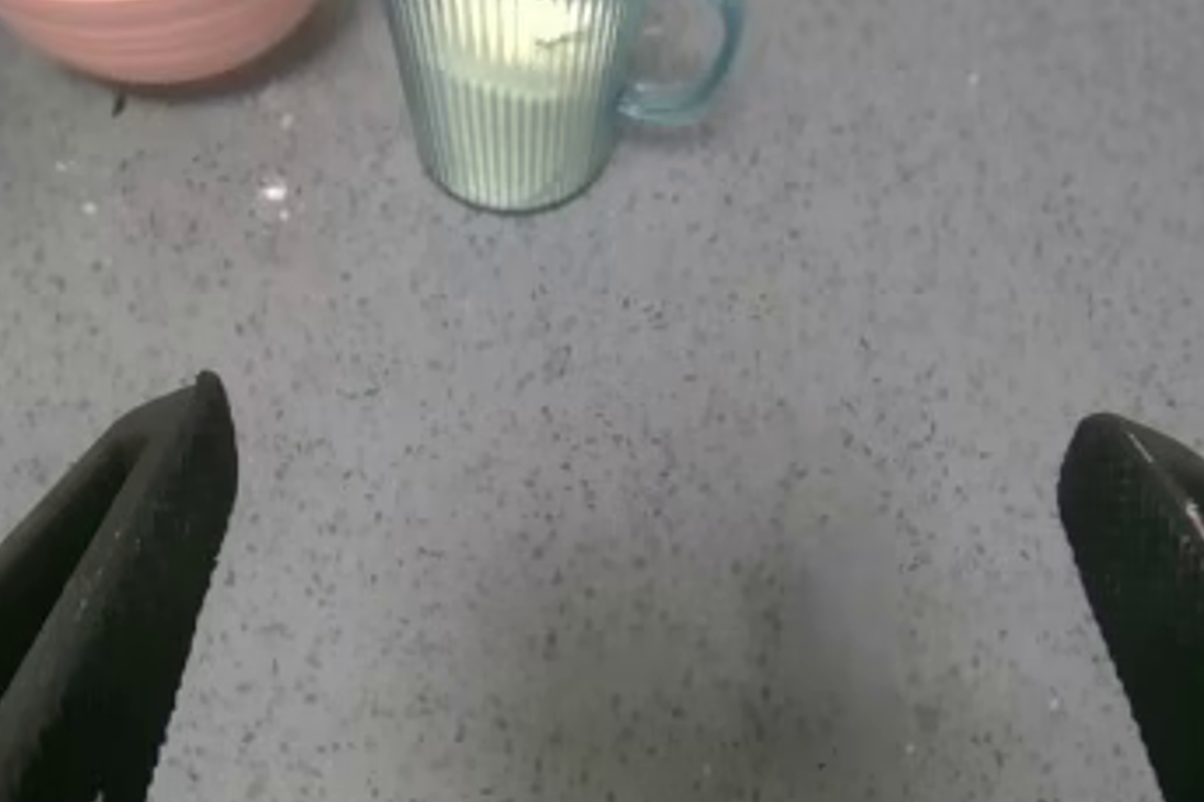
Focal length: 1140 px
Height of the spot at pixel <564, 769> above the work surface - 0.0 cm.
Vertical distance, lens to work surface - 32.4 cm.
